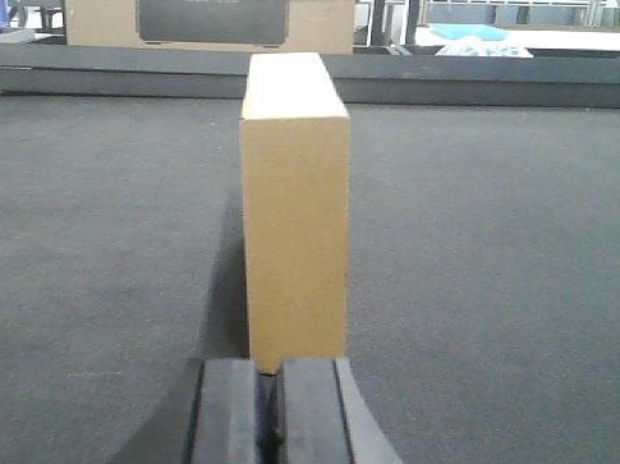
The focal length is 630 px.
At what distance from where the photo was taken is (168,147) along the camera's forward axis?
0.784 m

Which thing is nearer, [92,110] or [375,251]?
[375,251]

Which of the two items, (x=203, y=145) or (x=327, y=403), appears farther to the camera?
(x=203, y=145)

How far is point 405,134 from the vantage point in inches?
34.98

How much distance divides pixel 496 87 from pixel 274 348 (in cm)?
85.9

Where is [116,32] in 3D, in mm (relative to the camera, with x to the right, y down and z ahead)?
(-322, -333, 1032)

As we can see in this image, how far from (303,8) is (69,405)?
33.31 inches

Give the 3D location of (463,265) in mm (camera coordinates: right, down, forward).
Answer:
(122, 27, 520)

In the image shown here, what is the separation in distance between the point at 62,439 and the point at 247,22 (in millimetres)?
853

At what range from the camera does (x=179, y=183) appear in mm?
664

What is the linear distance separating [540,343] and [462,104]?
2.403 feet

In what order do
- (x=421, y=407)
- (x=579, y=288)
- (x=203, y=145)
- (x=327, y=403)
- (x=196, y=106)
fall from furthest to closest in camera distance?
1. (x=196, y=106)
2. (x=203, y=145)
3. (x=579, y=288)
4. (x=421, y=407)
5. (x=327, y=403)

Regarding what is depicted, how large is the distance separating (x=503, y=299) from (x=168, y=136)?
20.30 inches

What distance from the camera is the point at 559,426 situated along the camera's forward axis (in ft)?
1.133

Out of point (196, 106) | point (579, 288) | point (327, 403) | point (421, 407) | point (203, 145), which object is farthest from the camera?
point (196, 106)

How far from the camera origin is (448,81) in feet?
3.499

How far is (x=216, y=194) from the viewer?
25.05 inches

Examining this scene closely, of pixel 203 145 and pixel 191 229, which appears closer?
pixel 191 229

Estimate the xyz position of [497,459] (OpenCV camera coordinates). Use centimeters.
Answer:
(9.0, 11.0, 32.0)

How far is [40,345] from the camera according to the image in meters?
0.381

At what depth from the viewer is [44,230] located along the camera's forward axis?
0.538 meters

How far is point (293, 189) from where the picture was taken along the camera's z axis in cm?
29.8

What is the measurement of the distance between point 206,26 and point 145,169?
430 mm
